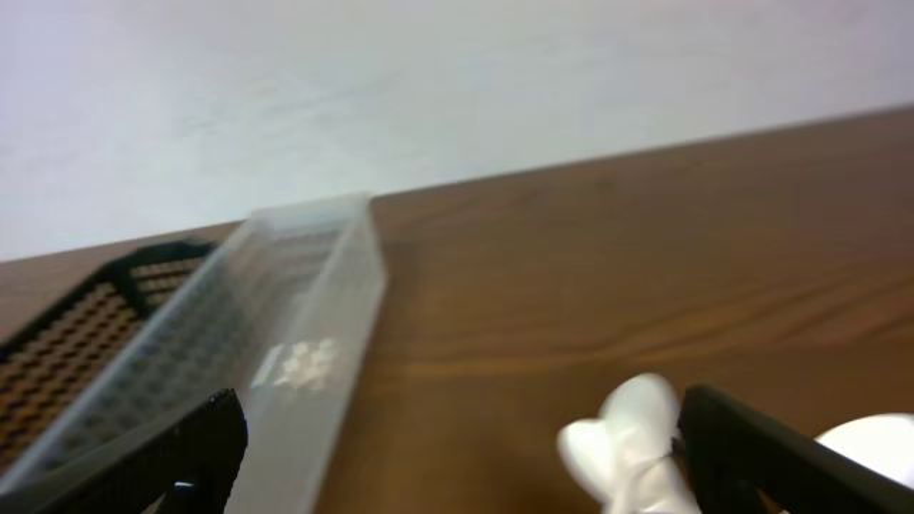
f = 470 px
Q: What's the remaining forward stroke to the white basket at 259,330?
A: 27.1 cm.
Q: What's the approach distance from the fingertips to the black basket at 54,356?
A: 21.6 cm.
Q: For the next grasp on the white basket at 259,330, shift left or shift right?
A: Left.
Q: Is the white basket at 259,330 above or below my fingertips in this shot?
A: Above.
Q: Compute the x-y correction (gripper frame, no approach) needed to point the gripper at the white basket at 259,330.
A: 17.3 cm to the left, 15.9 cm down.
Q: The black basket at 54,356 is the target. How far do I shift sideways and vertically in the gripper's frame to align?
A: 30.9 cm to the left, 14.7 cm down.
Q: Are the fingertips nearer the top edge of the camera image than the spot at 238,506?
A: Yes.
